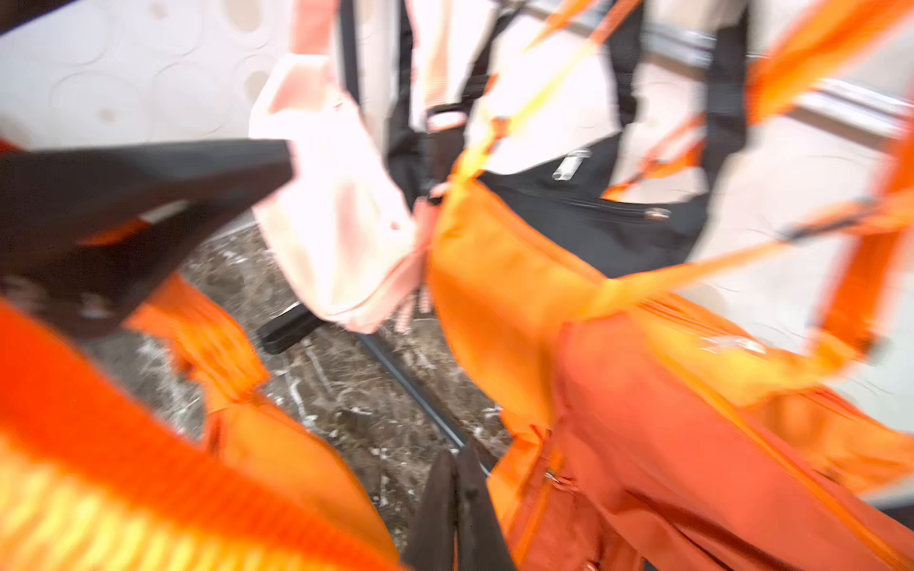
<question>Looking at this wrist camera image, in which direction, left or right, would the orange strap at [833, 18] have to be shifted to sit in line with the gripper? Format: JSON</question>
<answer>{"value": "left"}</answer>
<question>Picture the camera frozen in place: which way must the bag at [706, 448] move to reach the horizontal centre of the image? Format: JSON</question>
<answer>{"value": "left"}</answer>
<question>To put the orange strap at [833, 18] at the bag at [706, 448], which way in the frame must it move? Answer with up or down. Format: JSON</question>
<answer>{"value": "down"}</answer>
<question>fingertips short of the orange strap at [833, 18] after moving the gripper 300 mm forward? Format: JSON</question>
<answer>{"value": false}</answer>
